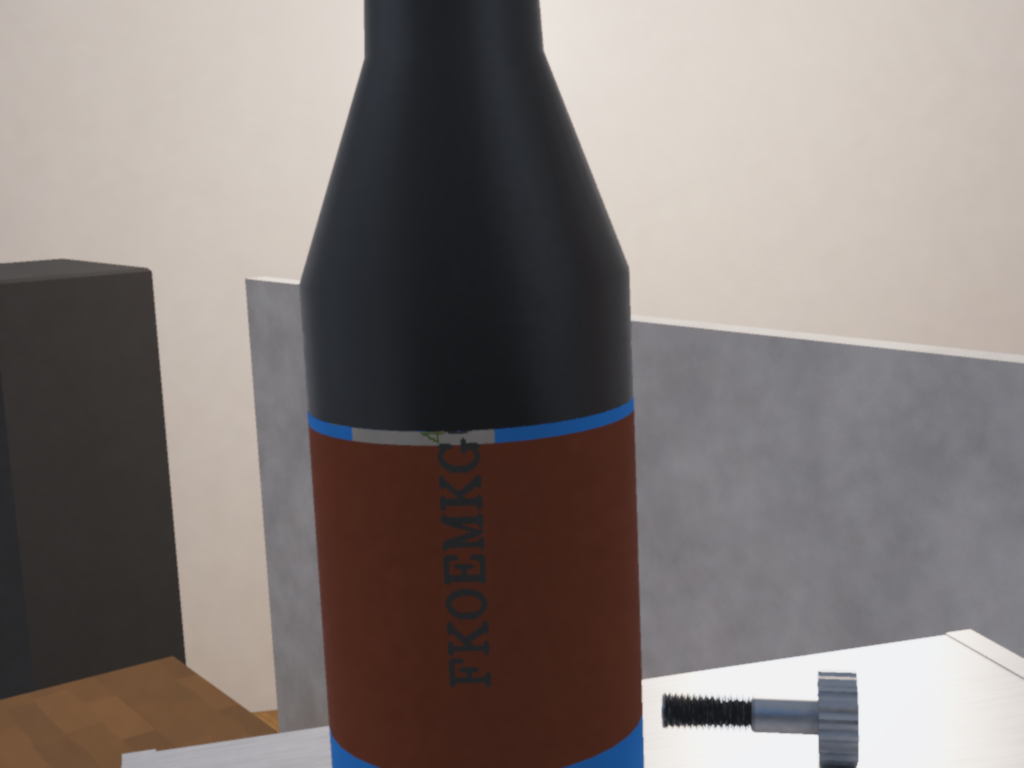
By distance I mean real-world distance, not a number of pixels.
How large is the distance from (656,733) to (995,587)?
0.342m

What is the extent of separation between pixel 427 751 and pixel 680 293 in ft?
9.954

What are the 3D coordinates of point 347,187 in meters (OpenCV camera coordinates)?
(-0.028, -0.033, 0.229)

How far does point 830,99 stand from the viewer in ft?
10.538

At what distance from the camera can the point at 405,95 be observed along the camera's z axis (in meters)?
0.225

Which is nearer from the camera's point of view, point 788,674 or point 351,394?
point 351,394

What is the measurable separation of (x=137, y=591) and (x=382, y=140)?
1423mm

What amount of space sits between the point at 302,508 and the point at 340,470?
107.0 centimetres

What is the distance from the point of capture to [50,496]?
1.488 meters

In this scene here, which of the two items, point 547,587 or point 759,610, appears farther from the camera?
point 759,610

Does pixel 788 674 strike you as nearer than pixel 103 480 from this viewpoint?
Yes

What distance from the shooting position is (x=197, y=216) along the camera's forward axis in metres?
3.008

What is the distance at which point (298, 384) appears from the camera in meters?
1.256

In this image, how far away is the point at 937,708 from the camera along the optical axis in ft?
1.255

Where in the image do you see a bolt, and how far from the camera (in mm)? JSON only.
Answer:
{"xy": [782, 715], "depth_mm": 349}

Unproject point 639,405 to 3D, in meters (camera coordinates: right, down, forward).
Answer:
(0.081, 0.014, 0.857)

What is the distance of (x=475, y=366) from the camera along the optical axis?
219 millimetres

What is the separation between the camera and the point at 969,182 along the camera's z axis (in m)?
3.304
